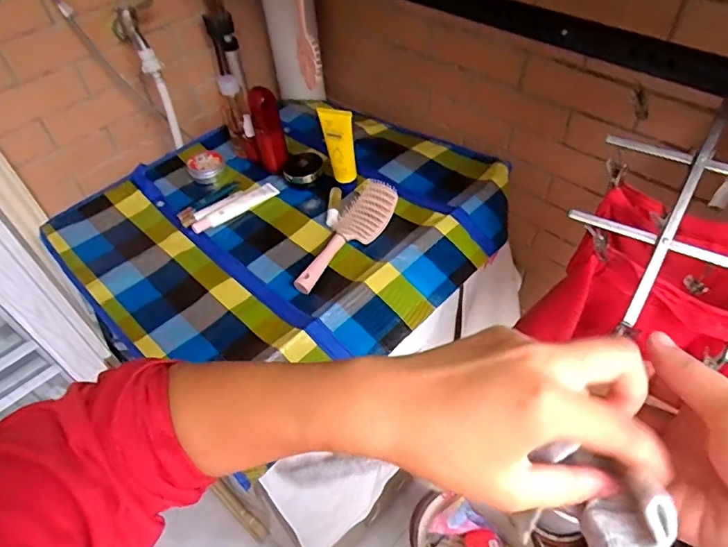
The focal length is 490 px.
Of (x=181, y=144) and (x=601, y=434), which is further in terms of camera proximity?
(x=181, y=144)

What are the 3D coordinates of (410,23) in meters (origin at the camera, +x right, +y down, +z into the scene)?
(0.094, -0.505, 0.990)

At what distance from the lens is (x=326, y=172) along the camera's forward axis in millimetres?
907

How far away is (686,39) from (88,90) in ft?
3.40

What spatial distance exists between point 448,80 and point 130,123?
2.242 ft

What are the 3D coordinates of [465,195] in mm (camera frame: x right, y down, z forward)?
(178, -137, 859)

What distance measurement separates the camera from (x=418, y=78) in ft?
3.52

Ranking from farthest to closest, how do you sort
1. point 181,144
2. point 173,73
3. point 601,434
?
point 173,73 > point 181,144 > point 601,434

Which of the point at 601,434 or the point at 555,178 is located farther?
the point at 555,178

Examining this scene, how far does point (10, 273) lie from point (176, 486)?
3.586ft

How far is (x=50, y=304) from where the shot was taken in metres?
1.19

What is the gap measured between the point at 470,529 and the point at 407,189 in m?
0.74

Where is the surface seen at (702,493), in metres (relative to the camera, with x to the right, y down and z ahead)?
(0.153, 0.099, 0.221)

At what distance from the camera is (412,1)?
0.95 m

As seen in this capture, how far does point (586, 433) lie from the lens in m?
0.20

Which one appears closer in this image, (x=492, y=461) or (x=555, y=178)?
(x=492, y=461)

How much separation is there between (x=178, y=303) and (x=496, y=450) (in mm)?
642

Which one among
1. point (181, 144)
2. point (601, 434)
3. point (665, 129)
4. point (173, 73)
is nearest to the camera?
point (601, 434)

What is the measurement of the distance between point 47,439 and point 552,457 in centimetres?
25.4

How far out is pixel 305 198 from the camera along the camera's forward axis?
919 mm

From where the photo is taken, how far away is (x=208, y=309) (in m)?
0.74

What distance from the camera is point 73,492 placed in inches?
9.89

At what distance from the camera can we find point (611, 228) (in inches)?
19.39
